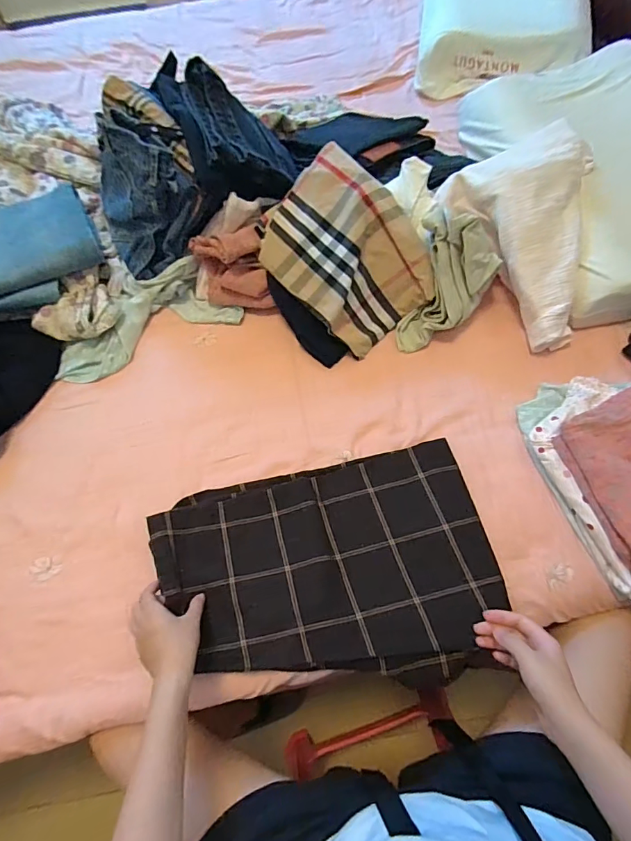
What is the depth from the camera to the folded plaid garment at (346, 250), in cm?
72.3
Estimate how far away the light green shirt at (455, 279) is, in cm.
69.8
